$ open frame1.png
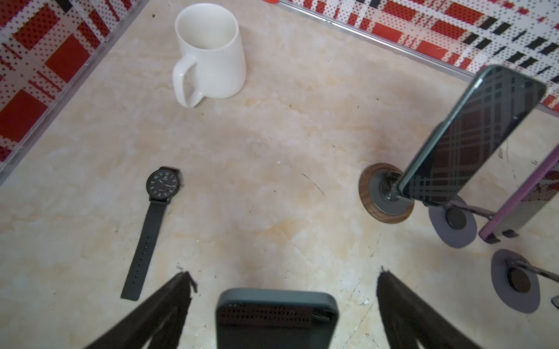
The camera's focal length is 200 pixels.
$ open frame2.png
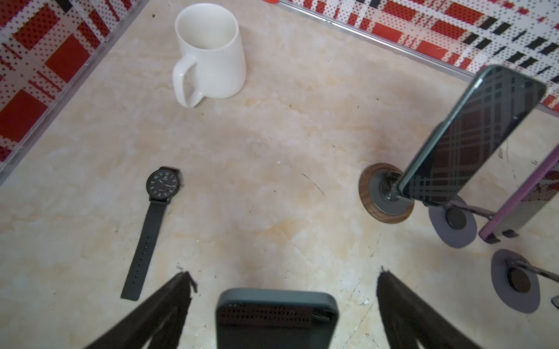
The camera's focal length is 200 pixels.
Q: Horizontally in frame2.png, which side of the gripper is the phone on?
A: right
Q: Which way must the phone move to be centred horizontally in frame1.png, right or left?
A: left
